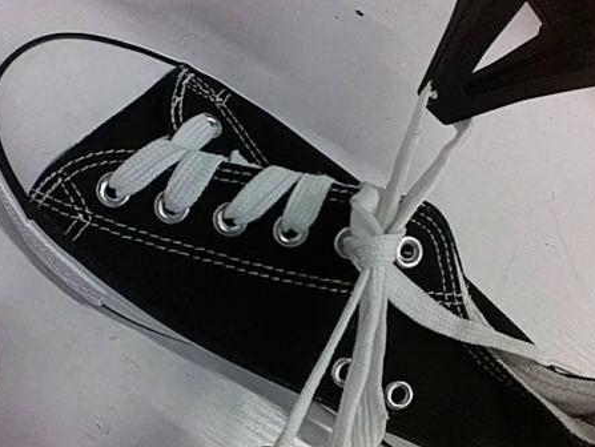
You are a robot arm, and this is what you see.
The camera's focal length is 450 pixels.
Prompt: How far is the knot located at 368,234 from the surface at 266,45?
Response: 14.0 centimeters.

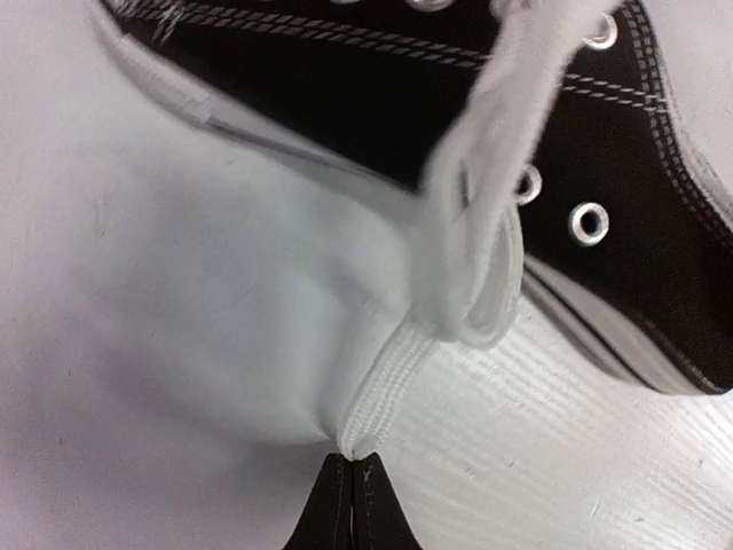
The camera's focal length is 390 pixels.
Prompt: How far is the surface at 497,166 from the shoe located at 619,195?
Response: 3.0 centimeters.

